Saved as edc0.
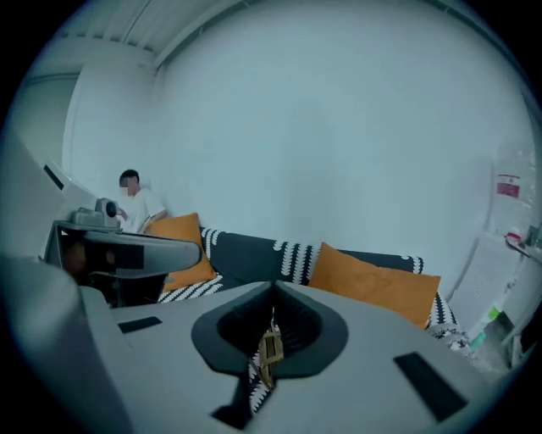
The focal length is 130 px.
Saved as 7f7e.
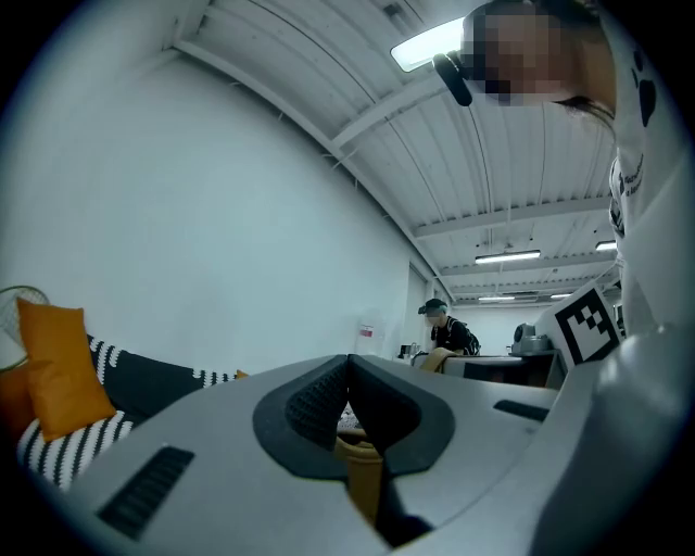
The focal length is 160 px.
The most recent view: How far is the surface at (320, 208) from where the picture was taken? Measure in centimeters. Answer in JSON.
{"estimate_cm": 153.8}
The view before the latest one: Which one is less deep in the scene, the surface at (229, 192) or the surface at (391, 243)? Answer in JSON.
{"estimate": "surface at (391, 243)"}
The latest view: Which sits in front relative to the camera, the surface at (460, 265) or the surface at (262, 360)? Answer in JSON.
{"estimate": "surface at (262, 360)"}
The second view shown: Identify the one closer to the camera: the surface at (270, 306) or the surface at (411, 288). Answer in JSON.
{"estimate": "surface at (270, 306)"}
